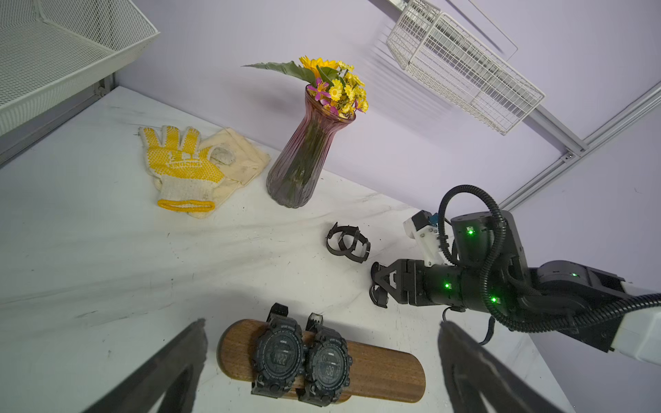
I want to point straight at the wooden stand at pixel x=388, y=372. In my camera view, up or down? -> down
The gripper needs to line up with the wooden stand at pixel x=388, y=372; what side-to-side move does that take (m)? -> 0.078 right
